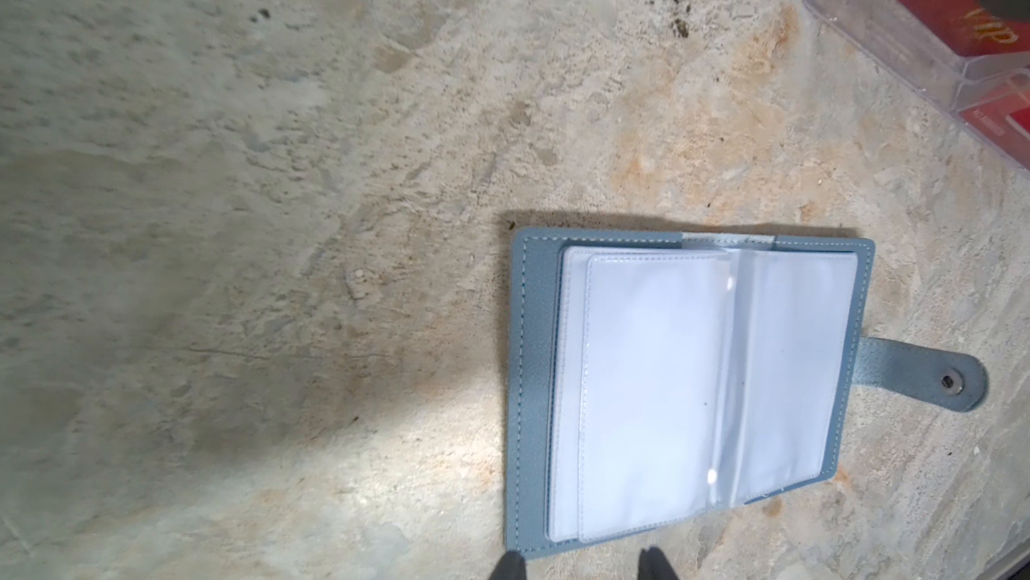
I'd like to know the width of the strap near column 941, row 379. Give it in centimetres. roughly 2.1 cm
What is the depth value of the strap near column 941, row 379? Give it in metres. roughly 0.179 m
